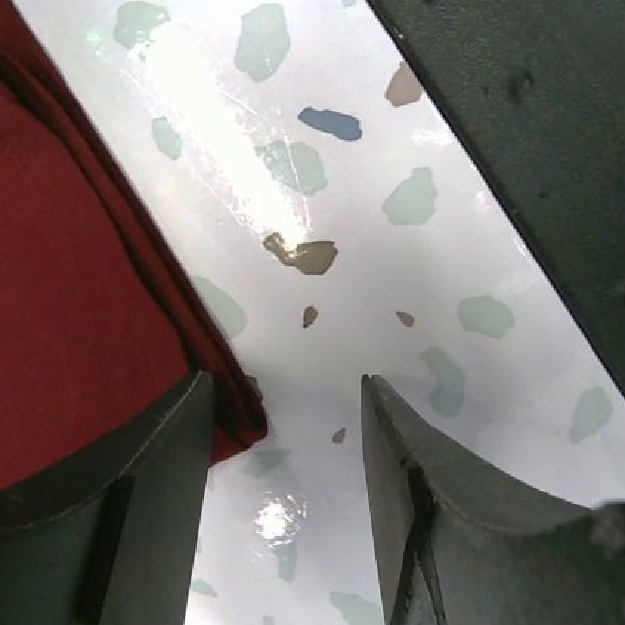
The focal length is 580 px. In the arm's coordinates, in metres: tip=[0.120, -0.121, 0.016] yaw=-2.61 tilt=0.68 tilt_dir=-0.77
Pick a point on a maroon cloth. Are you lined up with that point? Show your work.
Maroon cloth: at (18, 311)
Where the gripper would land if lowered straight down: (296, 372)
Gap right in the picture ≈ -0.083 m
Gap up in the picture ≈ 0.014 m
Picture right, in the arm's axes = (cos(yaw), sin(yaw)) = (cos(-2.61), sin(-2.61)) = (-0.862, -0.507)
Picture up, in the arm's axes = (-sin(yaw), cos(yaw)) = (0.507, -0.862)
Move = gap right × picture right + gap up × picture up = -0.083 × (-0.862, -0.507) + 0.014 × (0.507, -0.862) = (0.079, 0.030) m
Goal = tip + move = (0.120, -0.121) + (0.079, 0.030) = (0.199, -0.091) m
Distance to move = √(0.079² + 0.030²) = 0.085 m
Lined up (within 0.02 m)? 0.085 ≥ 0.02, so no
